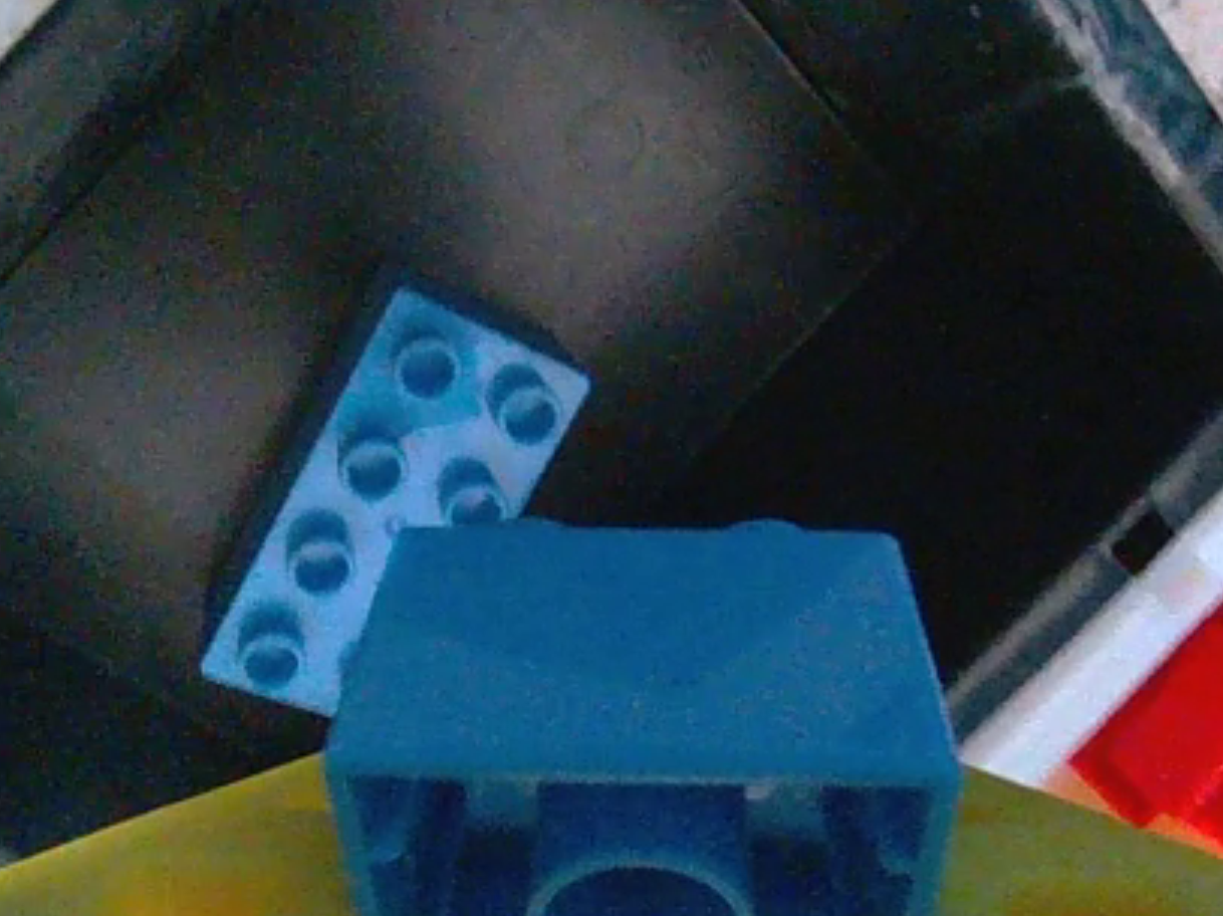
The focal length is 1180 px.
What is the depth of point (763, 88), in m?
0.183
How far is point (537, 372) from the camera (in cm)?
16.9
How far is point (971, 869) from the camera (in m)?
0.069
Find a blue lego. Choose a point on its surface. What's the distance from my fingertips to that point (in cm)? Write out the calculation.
Where the fingertips would meet: at (642, 806), depth: about 9.3 cm
Blue lego: at (643, 775), depth: about 6.1 cm
Forward = object depth - fingertip depth = 6.1 - 9.3 = -3.2 cm
Right of the fingertips: about 0.0 cm
Down from the fingertips: about -1.3 cm
Straight-line distance = sqrt(forward^2 + right^2 + down^2) = sqrt((-3.2)^2 + 0.0^2 + (-1.3)^2) = 3.5 cm
